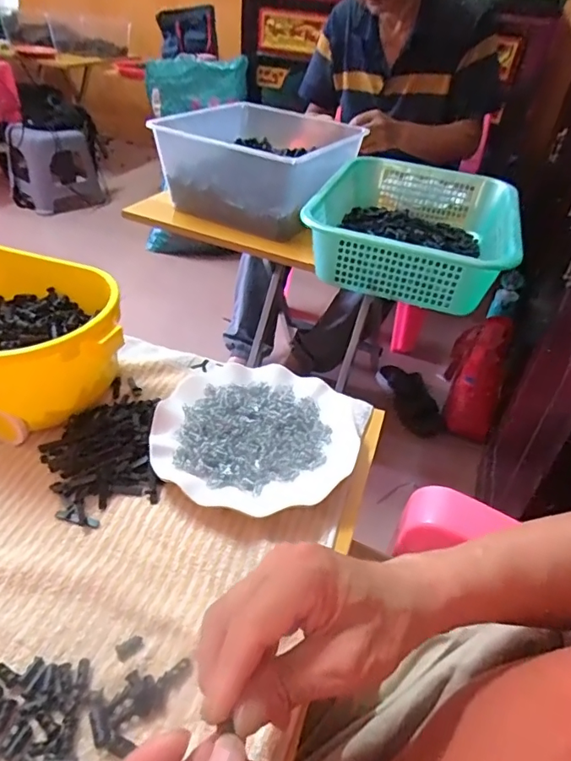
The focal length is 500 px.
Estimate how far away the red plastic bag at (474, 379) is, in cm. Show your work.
Opposite edges: (487, 318), (466, 439)
True size ~ 29.9 cm
Size in the image = sqrt((487 - 466)**2 + (439 - 318)**2) = 123 px
Distance from the camera = focal length * true size / size in the image = 500 * 29.9 / 123 = 121.5 cm
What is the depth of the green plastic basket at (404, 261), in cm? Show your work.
Opposite edges: (300, 212), (523, 255)
True size ~ 36.5 cm
Size in the image = sqrt((523 - 300)**2 + (255 - 212)**2) = 227 px
Distance from the camera = focal length * true size / size in the image = 500 * 36.5 / 227 = 80.4 cm
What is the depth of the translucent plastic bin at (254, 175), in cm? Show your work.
Opposite edges: (149, 119), (352, 161)
True size ~ 37.8 cm
Size in the image = sqrt((352 - 149)**2 + (161 - 119)**2) = 207 px
Distance from the camera = focal length * true size / size in the image = 500 * 37.8 / 207 = 91.3 cm
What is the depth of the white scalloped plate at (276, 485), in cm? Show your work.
Opposite edges: (149, 442), (360, 442)
True size ~ 19.5 cm
Size in the image = 360 - 149 = 211 px
Distance from the camera = focal length * true size / size in the image = 500 * 19.5 / 211 = 46.2 cm
